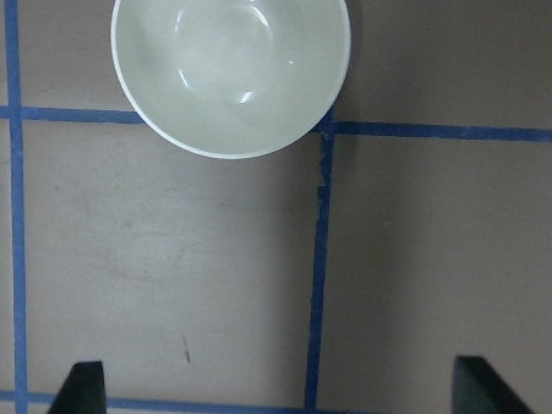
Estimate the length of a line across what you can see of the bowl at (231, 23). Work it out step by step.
Real size ≈ 15.4 cm
Edge pixels: (111, 36), (349, 36)
Apparent size = 349 - 111 = 238 px
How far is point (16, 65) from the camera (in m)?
0.44
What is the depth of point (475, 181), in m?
0.44
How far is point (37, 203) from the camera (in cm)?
46.1
